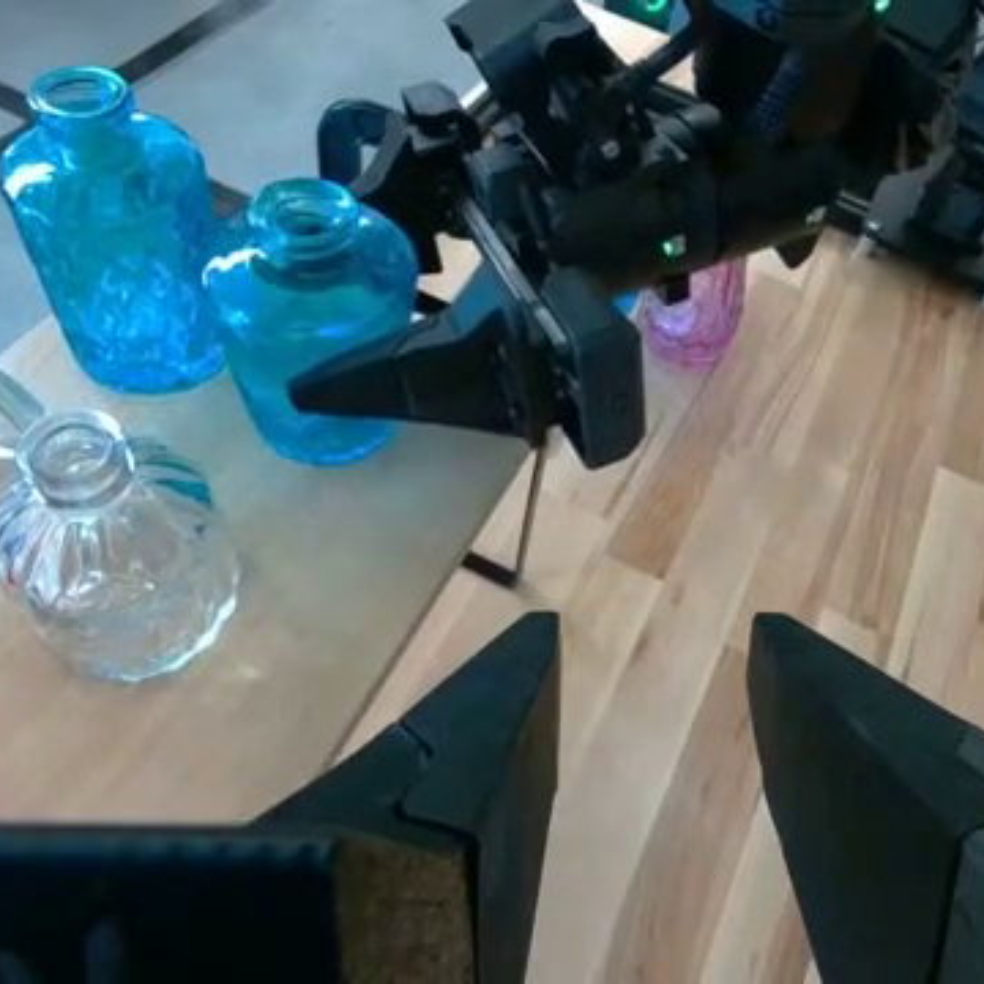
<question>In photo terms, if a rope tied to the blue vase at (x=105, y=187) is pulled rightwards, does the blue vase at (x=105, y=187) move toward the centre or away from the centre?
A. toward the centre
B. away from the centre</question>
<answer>A.</answer>
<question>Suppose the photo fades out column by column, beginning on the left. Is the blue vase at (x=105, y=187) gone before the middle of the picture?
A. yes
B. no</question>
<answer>A.</answer>
